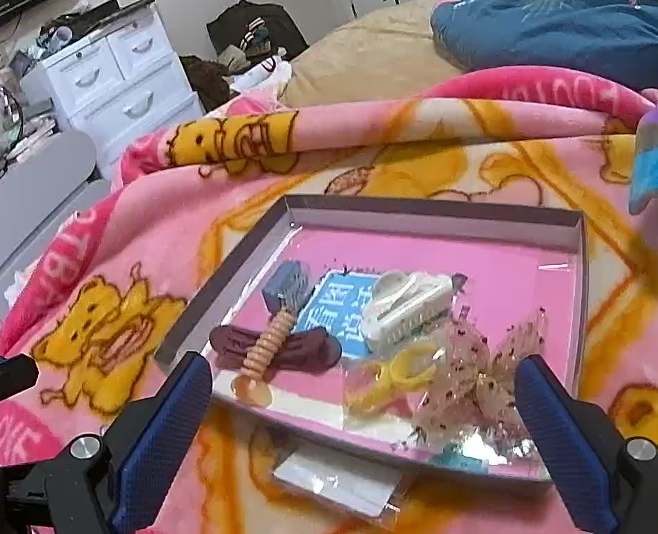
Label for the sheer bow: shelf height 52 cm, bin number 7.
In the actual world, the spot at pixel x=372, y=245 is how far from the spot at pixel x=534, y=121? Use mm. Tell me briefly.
Looks like 246 mm.

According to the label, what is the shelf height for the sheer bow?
The shelf height for the sheer bow is 52 cm.

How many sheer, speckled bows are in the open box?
There is one sheer, speckled bow in the box.

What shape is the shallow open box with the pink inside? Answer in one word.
Rectangular

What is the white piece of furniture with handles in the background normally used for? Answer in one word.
Storage

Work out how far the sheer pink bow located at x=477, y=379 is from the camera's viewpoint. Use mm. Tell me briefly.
Roughly 243 mm.

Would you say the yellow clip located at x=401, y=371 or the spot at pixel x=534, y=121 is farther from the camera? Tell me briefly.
The spot at pixel x=534, y=121 sits farther back.

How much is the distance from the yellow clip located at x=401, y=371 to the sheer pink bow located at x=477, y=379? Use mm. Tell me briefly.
Looks like 50 mm.

